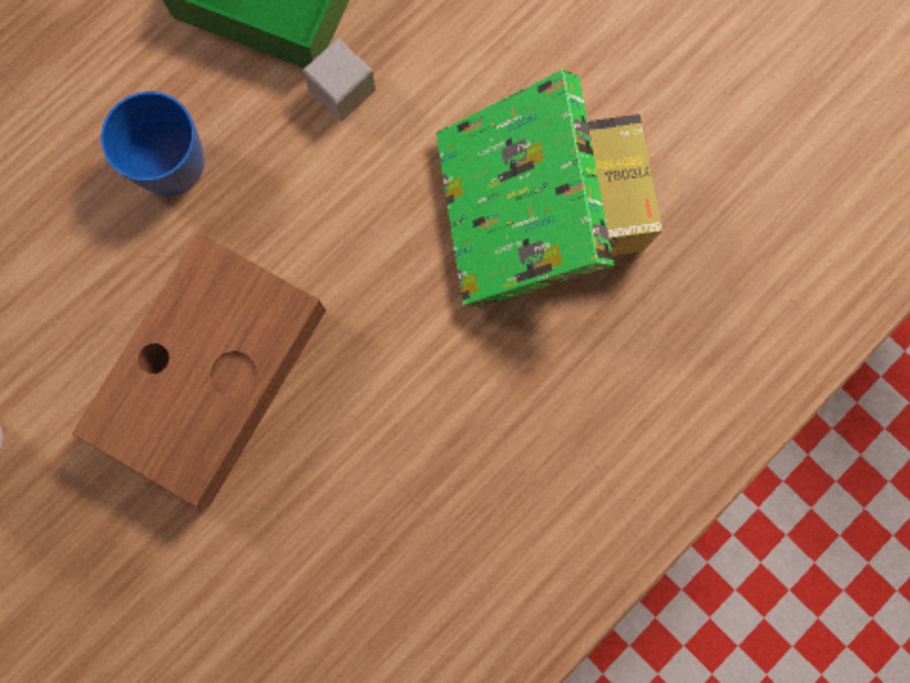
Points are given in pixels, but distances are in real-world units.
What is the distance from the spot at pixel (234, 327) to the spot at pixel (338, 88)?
143 millimeters.

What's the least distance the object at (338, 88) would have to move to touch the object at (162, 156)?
66 millimeters.

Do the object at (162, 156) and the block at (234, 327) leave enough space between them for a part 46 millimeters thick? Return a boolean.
False

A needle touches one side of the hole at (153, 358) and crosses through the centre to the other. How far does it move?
16 millimeters.

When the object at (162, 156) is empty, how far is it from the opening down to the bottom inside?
33 millimeters.

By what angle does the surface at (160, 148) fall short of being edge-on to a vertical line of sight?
90°.

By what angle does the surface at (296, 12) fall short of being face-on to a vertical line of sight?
0°.

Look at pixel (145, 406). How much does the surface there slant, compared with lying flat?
0°.

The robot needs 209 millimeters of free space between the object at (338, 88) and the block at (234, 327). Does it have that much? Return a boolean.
False

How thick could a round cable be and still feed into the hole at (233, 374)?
24 millimeters.

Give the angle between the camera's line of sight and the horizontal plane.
81°.

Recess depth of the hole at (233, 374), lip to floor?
3 millimeters.

